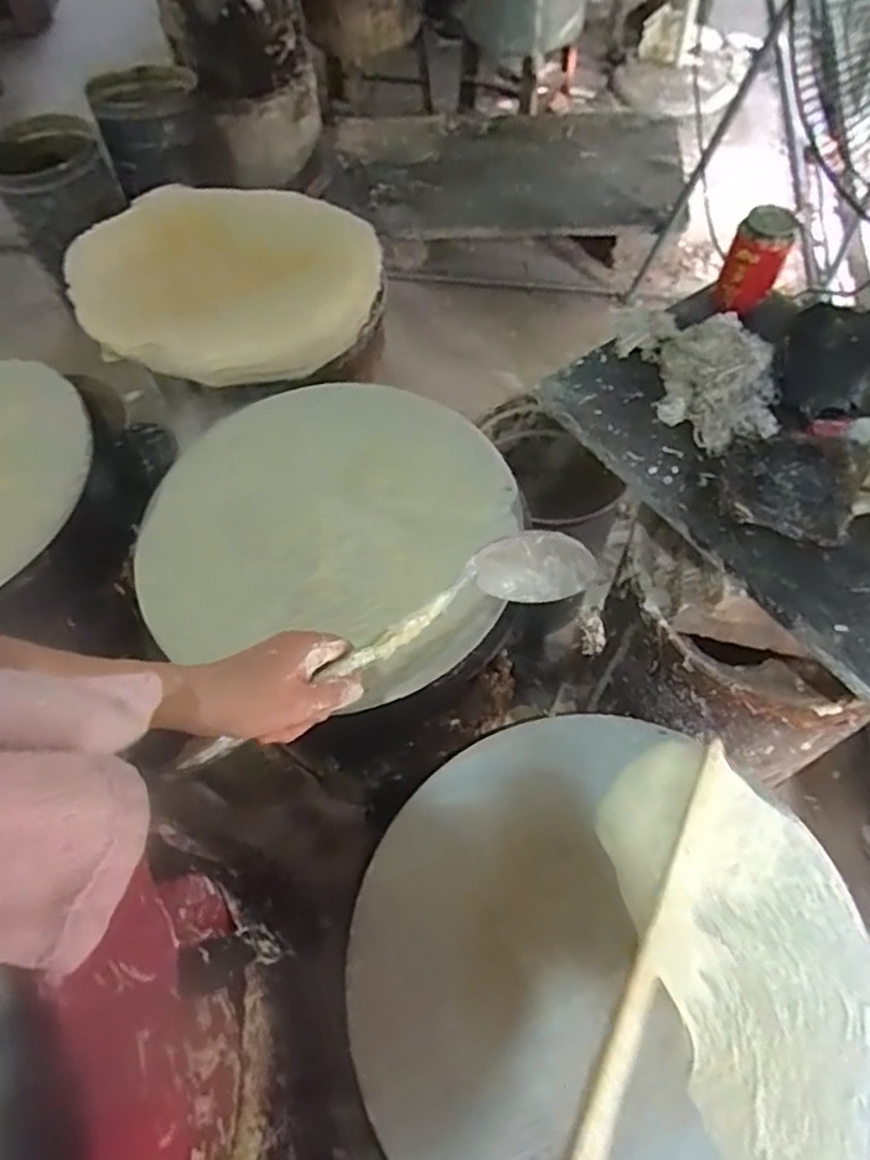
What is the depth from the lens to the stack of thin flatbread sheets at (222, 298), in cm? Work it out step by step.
Opposite edges: (62, 272), (383, 290)
Physical size across the view ≈ 43.0 cm
Apparent size = sqrt((383 - 62)^2 + (290 - 272)^2) = 322 px
Focal length ≈ 710 px
Distance = focal length * physical size / apparent size = 710 * 43.0 / 322 = 94.8 cm
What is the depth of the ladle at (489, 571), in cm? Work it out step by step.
Opposite edges: (173, 765), (600, 567)
Physical size across the view ≈ 34.2 cm
Apparent size = sqrt((600 - 173)^2 + (765 - 567)^2) = 471 px
Distance = focal length * physical size / apparent size = 710 * 34.2 / 471 = 51.6 cm
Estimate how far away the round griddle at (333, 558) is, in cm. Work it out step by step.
Opposite edges: (140, 528), (524, 528)
Physical size across the view ≈ 39.5 cm
Apparent size = 524 - 140 = 384 px
Distance = focal length * physical size / apparent size = 710 * 39.5 / 384 = 73.0 cm
